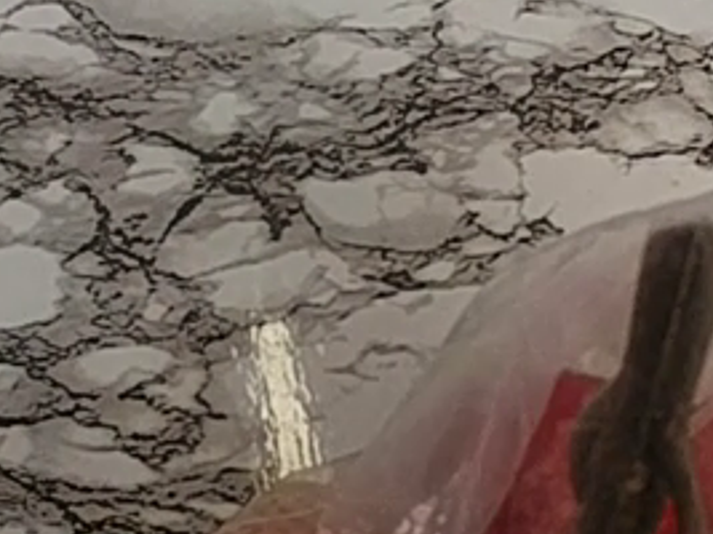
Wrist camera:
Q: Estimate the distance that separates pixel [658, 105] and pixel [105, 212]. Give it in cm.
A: 16.0 cm.
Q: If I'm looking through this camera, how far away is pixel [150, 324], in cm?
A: 20.0 cm.
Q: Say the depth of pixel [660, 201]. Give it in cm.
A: 23.8 cm.
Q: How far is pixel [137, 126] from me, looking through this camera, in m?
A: 0.223 m.
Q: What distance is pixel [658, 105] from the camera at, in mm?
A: 255 mm.
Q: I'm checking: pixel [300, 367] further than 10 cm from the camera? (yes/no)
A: Yes.
